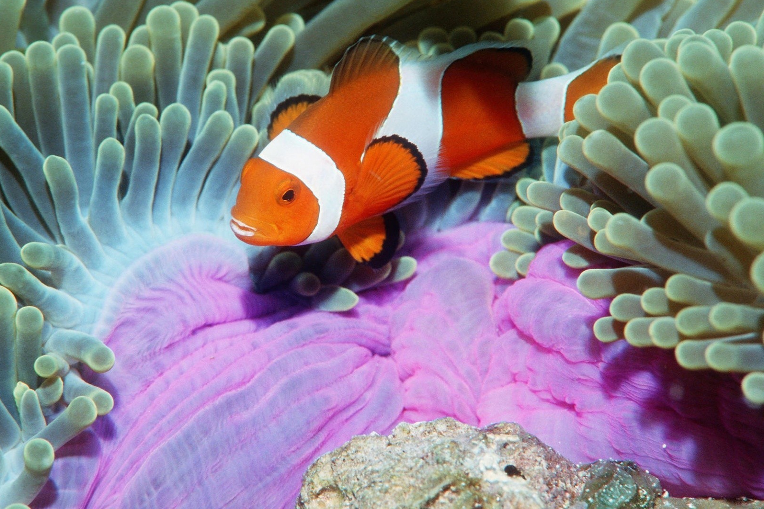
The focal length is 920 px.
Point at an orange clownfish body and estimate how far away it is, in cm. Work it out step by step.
Pixel: (397, 140)
Opposite edges: (233, 212), (616, 59)
Size in pixels = sqrt((616 - 233)^2 + (212 - 59)^2) = 412 px
Real size ≈ 7.4 cm
Depth = focal length * real size / size in pixels = 920 * 7.4 / 412 = 16.5 cm
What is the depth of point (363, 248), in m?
0.17
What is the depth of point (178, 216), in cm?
16.8
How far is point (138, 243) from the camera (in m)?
0.16
